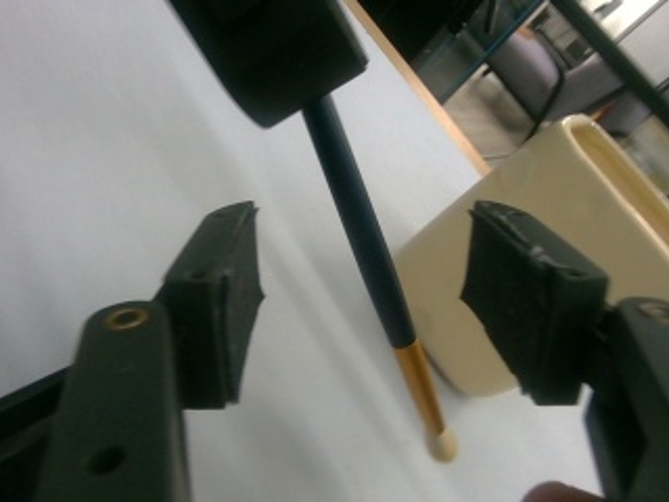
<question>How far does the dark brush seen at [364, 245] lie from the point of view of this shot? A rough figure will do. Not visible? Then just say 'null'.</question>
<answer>about 10 centimeters</answer>
